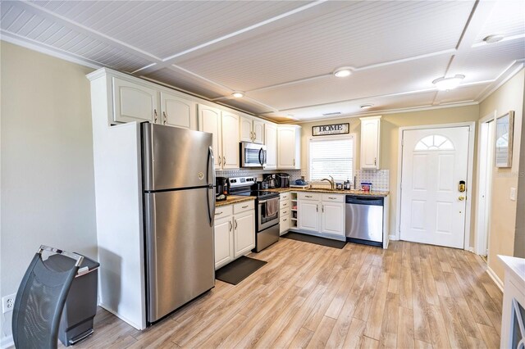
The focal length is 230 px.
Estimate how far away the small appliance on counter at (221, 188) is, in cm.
341.2
